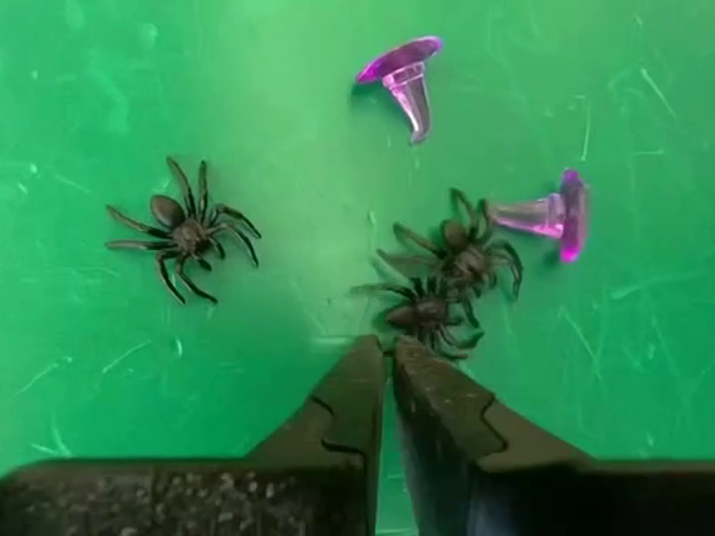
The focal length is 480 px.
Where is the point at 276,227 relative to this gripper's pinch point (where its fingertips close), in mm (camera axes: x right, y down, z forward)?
(-26, -30, 4)

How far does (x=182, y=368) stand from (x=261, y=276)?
0.027 m

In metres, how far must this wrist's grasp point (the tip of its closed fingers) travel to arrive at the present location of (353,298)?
0.016

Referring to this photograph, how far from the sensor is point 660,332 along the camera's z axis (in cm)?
13.0

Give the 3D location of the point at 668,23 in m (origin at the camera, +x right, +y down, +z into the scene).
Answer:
(0.093, -0.074, 0.147)

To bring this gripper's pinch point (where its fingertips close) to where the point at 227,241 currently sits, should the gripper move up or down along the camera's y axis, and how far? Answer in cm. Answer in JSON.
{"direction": "up", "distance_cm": 2.6}

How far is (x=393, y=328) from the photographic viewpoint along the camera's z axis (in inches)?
4.55

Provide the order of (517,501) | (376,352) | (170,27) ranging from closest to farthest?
(517,501) < (376,352) < (170,27)

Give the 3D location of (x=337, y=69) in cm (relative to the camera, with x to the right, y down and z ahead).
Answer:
(-0.5, -5.1, 12.3)

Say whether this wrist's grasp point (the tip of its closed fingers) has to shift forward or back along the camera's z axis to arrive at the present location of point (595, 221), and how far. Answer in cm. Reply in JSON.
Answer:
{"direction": "forward", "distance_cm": 2.1}

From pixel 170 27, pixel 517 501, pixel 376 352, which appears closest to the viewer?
pixel 517 501

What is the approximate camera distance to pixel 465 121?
12.8 cm

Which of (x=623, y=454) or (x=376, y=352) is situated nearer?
(x=376, y=352)

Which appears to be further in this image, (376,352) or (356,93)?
(356,93)

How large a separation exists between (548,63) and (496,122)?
0.084 ft

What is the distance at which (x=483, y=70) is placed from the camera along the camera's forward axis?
132mm

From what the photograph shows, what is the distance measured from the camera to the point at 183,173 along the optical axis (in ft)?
0.366

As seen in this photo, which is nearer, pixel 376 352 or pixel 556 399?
pixel 376 352

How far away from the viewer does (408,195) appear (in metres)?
0.122

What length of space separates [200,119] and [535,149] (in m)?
0.087

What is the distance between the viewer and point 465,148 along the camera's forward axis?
127 millimetres

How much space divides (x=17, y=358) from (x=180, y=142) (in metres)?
0.059

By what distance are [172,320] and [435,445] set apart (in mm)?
65

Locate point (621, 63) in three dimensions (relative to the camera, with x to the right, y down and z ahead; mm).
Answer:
(77, -59, 141)

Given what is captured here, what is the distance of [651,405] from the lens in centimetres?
12.6

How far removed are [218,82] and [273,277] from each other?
5.0cm

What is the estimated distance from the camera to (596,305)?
12.7 centimetres
